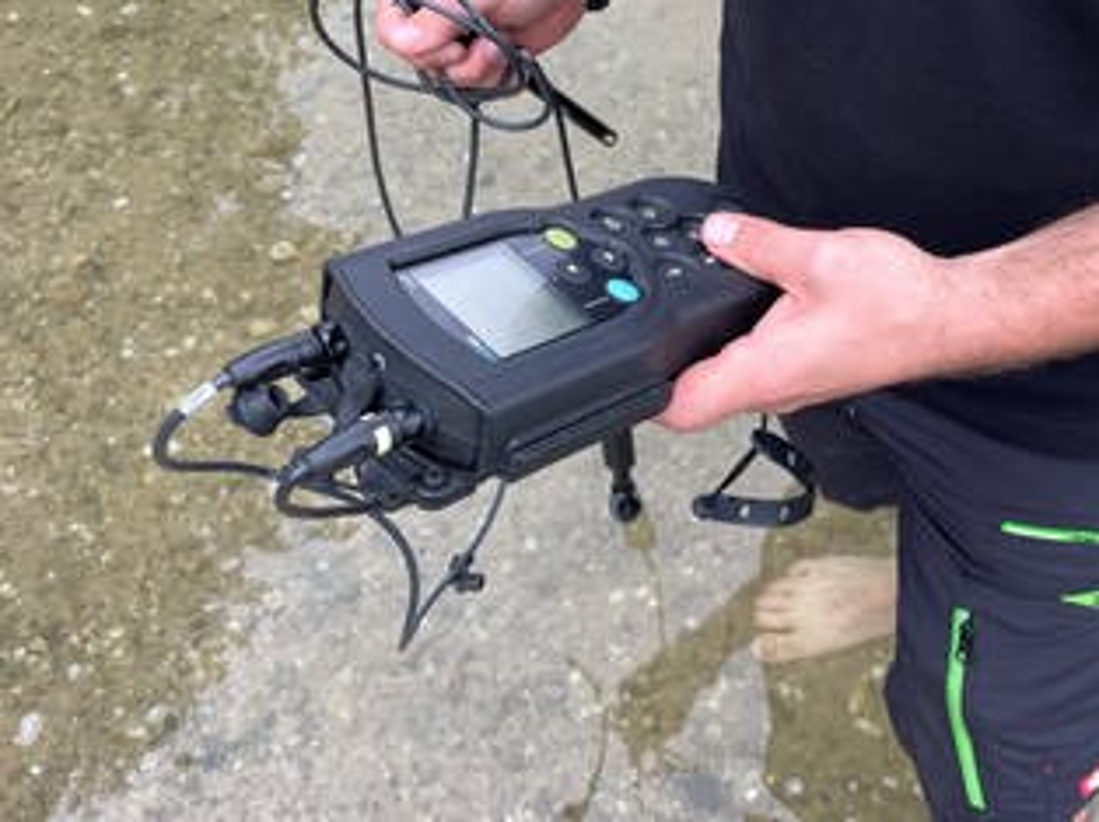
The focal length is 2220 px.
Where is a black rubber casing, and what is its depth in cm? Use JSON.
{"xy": [565, 365], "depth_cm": 95.5}
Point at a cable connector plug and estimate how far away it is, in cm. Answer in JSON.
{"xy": [351, 445], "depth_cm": 92.3}
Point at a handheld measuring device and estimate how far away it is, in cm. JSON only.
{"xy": [495, 341], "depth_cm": 95.6}
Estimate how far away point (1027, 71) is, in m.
1.007
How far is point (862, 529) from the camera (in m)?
1.551
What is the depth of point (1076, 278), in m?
0.965
